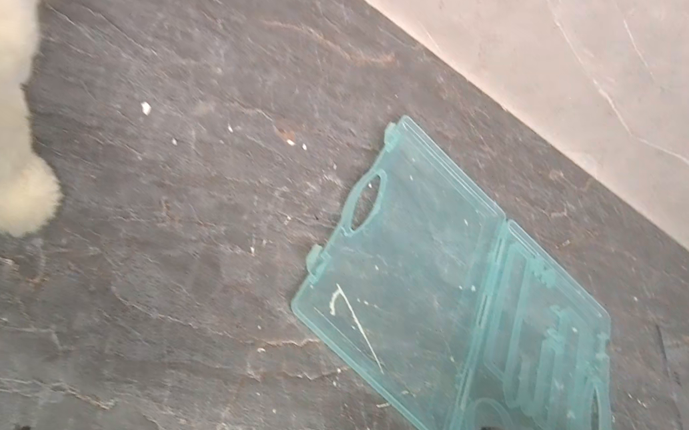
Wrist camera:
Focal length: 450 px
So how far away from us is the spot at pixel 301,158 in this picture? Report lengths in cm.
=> 39.3 cm
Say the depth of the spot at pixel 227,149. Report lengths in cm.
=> 35.0 cm
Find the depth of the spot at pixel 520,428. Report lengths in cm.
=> 40.3 cm
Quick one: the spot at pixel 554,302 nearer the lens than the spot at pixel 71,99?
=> No
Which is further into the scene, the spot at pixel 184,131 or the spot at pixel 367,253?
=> The spot at pixel 367,253
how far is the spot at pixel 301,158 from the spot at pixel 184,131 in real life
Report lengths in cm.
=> 10.5 cm
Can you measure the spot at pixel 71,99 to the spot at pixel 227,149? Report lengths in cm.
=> 12.1 cm
